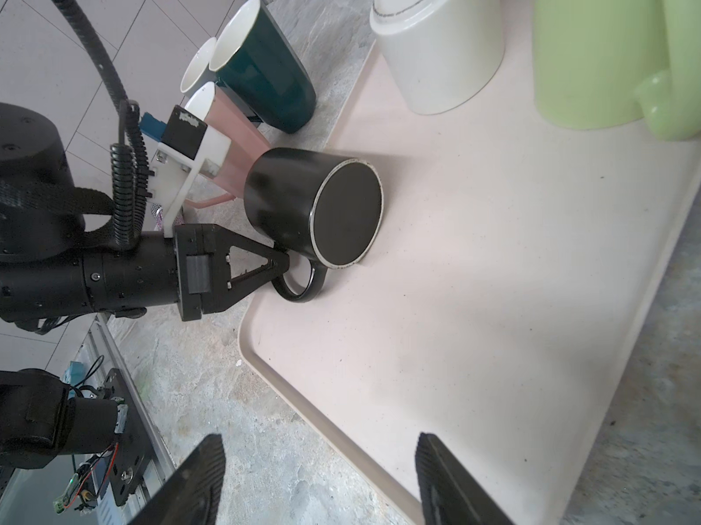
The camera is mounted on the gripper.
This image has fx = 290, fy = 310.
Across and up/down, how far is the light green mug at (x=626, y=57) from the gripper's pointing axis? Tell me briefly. Go 15.6 centimeters right and 11.5 centimeters up.
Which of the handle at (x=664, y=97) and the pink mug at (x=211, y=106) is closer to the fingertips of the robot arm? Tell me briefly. The nearer one: the handle.
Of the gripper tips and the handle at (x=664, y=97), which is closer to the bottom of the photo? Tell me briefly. The gripper tips are nearer the bottom of the photo than the handle at (x=664, y=97).
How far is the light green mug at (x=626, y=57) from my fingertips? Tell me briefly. roughly 22.6 centimeters
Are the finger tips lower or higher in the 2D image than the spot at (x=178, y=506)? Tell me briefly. The finger tips are higher in the 2D image.
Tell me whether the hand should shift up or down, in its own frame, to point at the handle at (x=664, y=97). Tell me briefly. Move the gripper up.
